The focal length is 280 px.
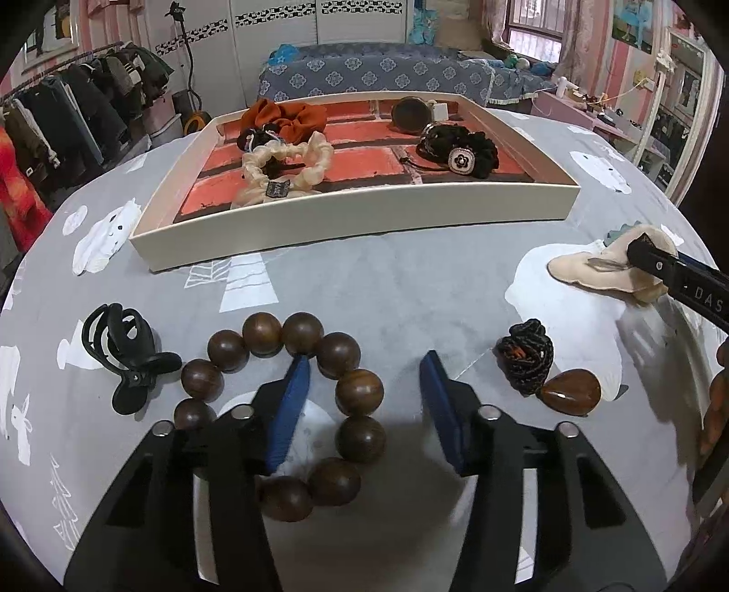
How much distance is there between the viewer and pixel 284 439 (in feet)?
0.254

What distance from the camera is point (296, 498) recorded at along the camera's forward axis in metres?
0.078

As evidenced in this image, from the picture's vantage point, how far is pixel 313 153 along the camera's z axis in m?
0.187

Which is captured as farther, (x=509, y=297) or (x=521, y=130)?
(x=521, y=130)

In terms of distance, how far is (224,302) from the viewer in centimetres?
14.7

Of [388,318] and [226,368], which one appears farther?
[388,318]

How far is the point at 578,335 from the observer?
0.127 m

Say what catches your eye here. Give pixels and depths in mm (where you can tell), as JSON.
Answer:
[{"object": "grey printed bedspread", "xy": [387, 283], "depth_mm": 153}, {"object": "dark-brown wooden bead bracelet", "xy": [360, 392]}, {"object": "cream tray", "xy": [365, 219], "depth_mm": 164}]

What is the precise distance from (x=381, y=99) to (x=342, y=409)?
0.354 metres

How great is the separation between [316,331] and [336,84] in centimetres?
145.9

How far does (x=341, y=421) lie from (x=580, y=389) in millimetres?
116

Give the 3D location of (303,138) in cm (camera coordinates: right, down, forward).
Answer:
(-6.2, -15.4, 25.2)

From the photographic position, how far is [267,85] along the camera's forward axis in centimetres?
104.3

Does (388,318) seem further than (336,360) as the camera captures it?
Yes

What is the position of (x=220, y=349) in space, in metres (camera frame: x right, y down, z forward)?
(-0.066, 0.027, 0.115)

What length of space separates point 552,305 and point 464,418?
109 mm

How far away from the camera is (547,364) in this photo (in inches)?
4.11

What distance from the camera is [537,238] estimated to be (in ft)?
0.571
